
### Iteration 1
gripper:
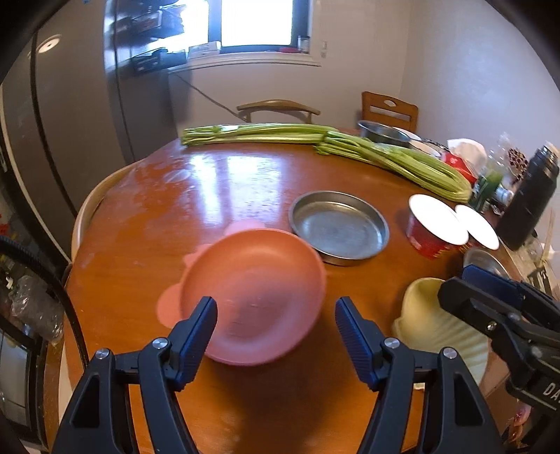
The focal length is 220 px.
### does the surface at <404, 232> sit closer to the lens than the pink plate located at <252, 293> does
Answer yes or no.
No


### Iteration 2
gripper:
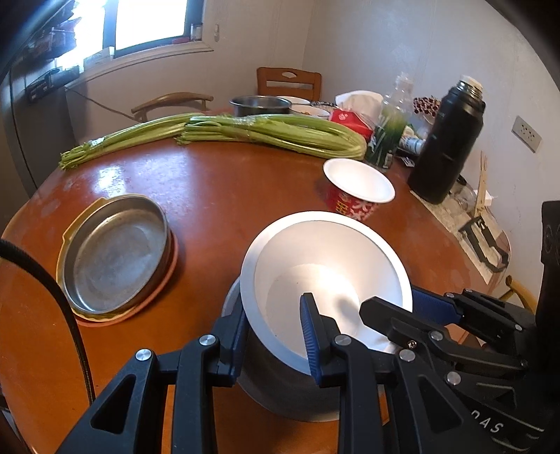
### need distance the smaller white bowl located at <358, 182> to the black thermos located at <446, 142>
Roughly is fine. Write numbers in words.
Two hundred fifteen millimetres

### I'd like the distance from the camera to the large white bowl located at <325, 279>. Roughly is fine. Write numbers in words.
One hundred sixty-two millimetres

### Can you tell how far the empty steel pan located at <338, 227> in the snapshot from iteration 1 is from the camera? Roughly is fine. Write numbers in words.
Two hundred ninety-five millimetres

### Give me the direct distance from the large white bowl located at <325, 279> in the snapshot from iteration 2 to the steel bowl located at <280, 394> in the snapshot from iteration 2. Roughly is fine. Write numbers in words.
Ninety-one millimetres


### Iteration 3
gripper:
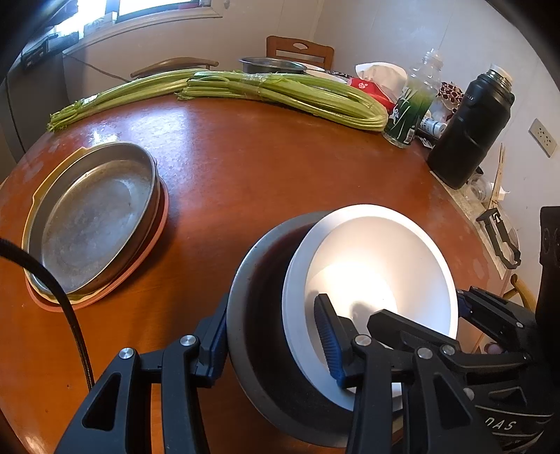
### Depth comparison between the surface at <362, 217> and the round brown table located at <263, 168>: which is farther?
The round brown table located at <263, 168>

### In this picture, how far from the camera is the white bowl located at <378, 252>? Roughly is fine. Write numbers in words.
One hundred thirty millimetres

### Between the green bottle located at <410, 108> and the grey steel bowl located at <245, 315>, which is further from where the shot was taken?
The green bottle

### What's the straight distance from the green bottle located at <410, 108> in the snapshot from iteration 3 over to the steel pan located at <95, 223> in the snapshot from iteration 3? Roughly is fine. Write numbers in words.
Four hundred seventy-six millimetres

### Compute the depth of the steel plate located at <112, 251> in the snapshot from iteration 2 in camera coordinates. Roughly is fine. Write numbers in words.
One hundred eighty-two millimetres

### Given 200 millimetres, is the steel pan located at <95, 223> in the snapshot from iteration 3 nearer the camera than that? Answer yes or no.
Yes

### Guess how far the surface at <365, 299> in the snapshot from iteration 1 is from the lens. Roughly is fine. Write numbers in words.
Two hundred twenty millimetres

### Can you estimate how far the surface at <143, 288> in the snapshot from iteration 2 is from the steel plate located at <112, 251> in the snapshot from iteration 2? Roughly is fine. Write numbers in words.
Eighty-four millimetres

